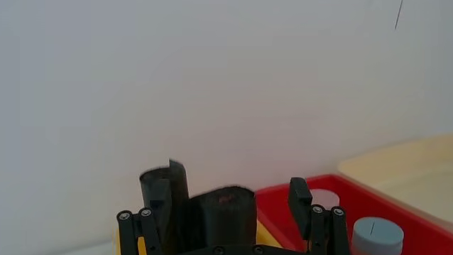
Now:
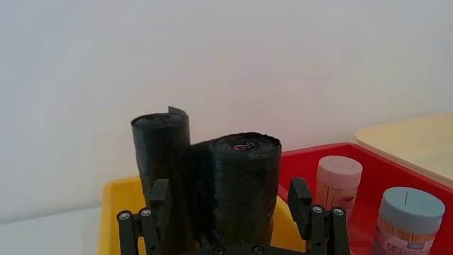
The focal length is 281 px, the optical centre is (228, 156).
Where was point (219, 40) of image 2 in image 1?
[210, 93]
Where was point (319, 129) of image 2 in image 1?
[305, 161]
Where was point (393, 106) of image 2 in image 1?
[371, 135]
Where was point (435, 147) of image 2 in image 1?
[414, 170]
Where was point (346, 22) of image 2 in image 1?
[320, 68]
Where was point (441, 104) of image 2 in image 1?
[416, 130]
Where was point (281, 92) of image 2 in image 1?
[267, 132]
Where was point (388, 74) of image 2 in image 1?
[364, 108]
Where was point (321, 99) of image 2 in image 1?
[305, 135]
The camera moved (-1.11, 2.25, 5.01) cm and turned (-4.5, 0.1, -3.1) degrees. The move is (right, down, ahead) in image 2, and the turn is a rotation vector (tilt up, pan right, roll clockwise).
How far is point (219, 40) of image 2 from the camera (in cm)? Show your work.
In image 1: (210, 93)
Lens distortion: small
With the camera's turn undone = (210, 93) rotated by (4.5, -0.1, 3.1) degrees = (213, 68)
Parallax in y = 68 - 40 = 28 px
Pixels from centre = 68 - 156 = -88 px
Depth = (focal length × move down - pixels from centre × move ahead) / parallax = (281 × 2.25 - (-88) × 5.01) / 28 = (632.25 - (-440.88)) / 28 = 1073.13 / 28 = 38.3 cm
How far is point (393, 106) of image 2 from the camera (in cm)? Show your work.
In image 1: (371, 135)
Lens distortion: small
With the camera's turn undone = (371, 135) rotated by (4.5, -0.1, 3.1) degrees = (373, 121)
Parallax in x = 373 - 393 = -20 px
Pixels from centre = 373 - 228 = 145 px
Depth = (focal length × move right - pixels from centre × move ahead) / parallax = (281 × (-1.11) - 145 × 5.01) / (-20) = (-311.91 - 726.45) / (-20) = -1038.36 / (-20) = 51.9 cm
